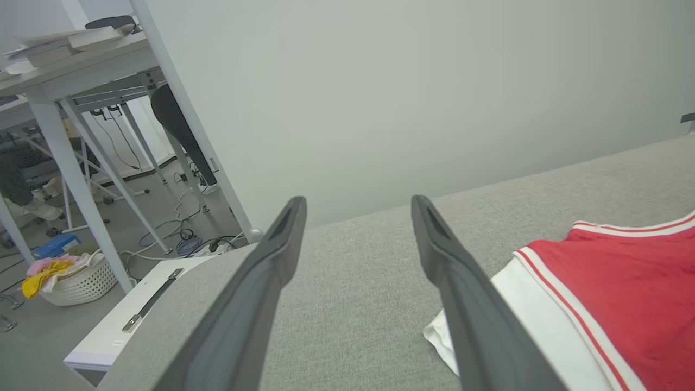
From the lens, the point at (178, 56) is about 50.9 cm away.
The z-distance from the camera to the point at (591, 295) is 21.0 cm.
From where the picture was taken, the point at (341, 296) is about 28.2 cm away.
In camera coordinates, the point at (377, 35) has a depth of 50.5 cm.
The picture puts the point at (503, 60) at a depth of 53.4 cm.
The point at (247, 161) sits 61.9 cm from the camera.
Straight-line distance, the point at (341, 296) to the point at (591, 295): 22.2 cm.
